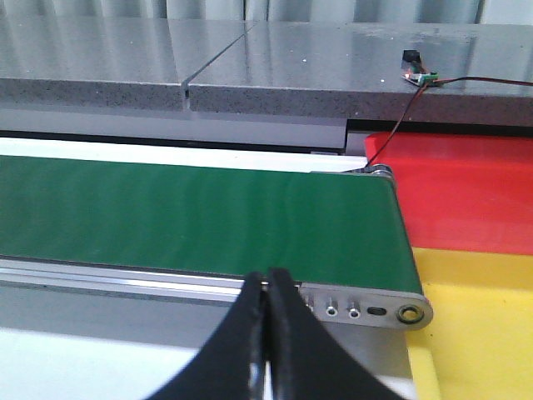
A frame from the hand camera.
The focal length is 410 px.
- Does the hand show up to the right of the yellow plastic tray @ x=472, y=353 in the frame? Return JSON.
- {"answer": false}
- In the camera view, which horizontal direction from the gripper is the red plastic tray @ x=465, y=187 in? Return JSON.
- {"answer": "right"}
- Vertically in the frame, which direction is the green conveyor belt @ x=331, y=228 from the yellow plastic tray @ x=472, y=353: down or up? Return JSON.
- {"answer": "up"}
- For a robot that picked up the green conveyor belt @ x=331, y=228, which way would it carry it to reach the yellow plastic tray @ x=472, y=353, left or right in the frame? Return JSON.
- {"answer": "right"}
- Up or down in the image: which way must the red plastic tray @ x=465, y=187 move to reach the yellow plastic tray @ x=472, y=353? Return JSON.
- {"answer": "down"}
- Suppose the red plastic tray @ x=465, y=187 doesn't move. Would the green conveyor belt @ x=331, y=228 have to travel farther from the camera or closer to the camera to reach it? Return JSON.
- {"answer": "farther"}
